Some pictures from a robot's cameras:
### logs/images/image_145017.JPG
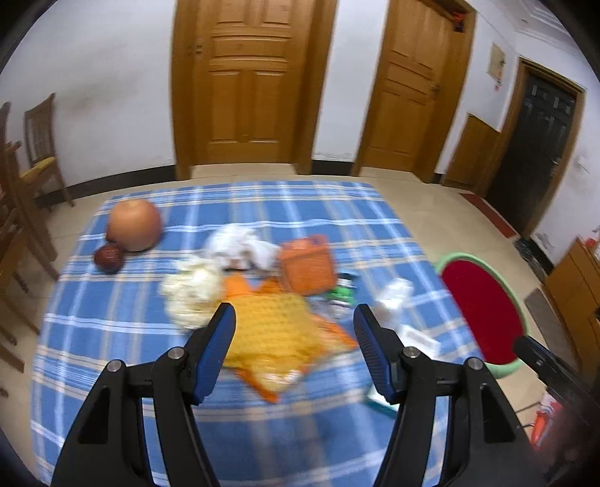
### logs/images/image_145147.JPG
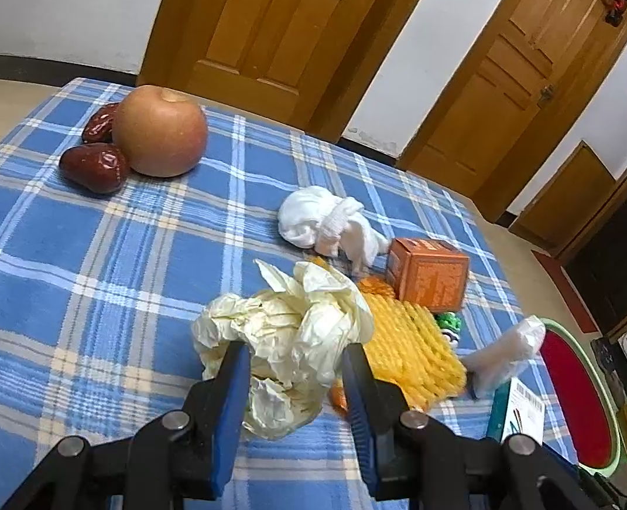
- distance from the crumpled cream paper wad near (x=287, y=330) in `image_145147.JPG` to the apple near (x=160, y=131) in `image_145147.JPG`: 17.9 cm
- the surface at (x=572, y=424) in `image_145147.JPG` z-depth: 41.0 cm
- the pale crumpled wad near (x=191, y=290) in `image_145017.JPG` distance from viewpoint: 16.9 cm
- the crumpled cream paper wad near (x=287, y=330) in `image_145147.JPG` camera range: 11.6 cm
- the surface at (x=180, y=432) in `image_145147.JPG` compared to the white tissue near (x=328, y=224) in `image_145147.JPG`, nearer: the surface at (x=180, y=432) in `image_145147.JPG`
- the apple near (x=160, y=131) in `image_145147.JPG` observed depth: 22.0 cm
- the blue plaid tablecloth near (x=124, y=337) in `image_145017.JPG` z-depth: 17.1 cm
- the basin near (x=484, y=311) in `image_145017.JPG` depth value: 36.2 cm
